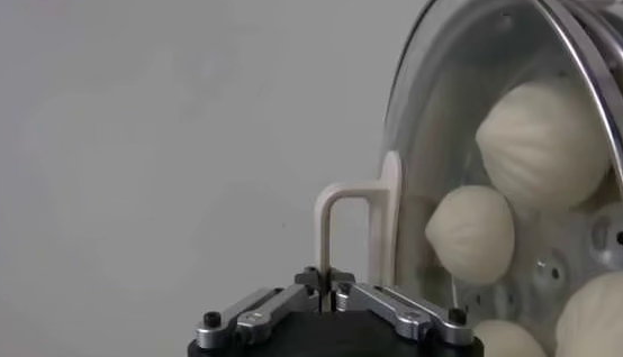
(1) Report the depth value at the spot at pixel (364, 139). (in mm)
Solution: About 541 mm from the camera.
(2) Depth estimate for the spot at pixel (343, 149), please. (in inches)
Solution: I'd say 21.3 in.
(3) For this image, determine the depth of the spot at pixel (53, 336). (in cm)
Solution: It's 57.1 cm away.
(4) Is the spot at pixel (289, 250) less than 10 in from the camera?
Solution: No.
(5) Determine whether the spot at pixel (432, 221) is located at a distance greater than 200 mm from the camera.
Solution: Yes.
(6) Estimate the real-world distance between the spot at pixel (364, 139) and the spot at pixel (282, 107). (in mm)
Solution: Roughly 127 mm in a straight line.
